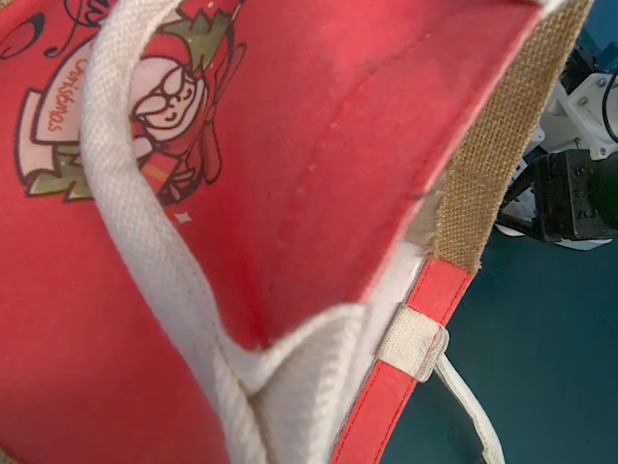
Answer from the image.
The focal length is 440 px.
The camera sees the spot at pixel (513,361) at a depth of 40.0 cm.
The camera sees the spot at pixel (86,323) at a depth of 12.4 cm.
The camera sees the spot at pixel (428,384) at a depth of 36.1 cm.
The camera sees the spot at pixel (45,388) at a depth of 11.9 cm.
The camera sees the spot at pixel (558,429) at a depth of 39.2 cm.
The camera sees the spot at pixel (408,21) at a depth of 10.4 cm.
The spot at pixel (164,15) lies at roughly 13.5 cm from the camera.
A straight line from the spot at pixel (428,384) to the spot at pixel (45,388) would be 30.2 cm long.
